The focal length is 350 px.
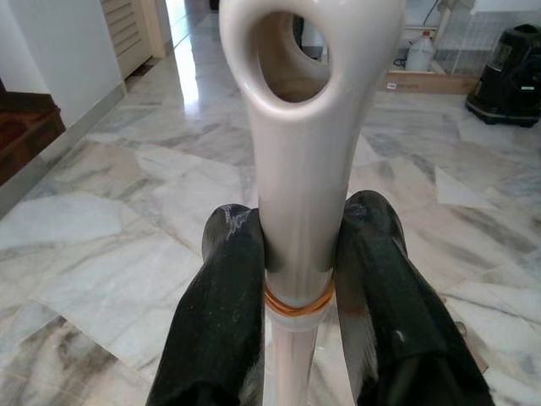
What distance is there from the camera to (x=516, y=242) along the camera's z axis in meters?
1.128

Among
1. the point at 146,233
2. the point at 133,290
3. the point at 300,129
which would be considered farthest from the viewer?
the point at 146,233

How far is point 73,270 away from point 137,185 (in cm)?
42.9

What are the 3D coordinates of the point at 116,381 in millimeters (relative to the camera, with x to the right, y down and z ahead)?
(-362, 428, 808)

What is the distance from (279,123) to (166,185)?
4.521 feet

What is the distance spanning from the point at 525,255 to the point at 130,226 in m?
1.295

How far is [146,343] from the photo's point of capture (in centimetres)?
87.4

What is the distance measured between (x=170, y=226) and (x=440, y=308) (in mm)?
1187

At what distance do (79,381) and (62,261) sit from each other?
40.8cm

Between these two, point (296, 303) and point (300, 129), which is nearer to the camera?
point (300, 129)

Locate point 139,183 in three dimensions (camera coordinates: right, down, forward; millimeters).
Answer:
(-529, -61, 1388)

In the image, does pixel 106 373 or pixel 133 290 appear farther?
pixel 133 290

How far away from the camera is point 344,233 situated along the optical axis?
0.089m

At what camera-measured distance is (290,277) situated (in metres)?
0.095

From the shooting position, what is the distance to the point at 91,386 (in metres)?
0.802

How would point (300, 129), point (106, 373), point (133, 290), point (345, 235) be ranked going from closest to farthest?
1. point (300, 129)
2. point (345, 235)
3. point (106, 373)
4. point (133, 290)

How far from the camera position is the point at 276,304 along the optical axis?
106mm

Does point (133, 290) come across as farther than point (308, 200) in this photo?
Yes

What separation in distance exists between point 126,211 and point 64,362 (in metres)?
0.547

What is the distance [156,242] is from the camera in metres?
1.140

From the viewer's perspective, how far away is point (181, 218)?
4.028 ft

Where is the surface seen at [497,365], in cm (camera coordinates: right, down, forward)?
(54.9, 40.4, 83.3)

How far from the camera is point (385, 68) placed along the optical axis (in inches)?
2.94
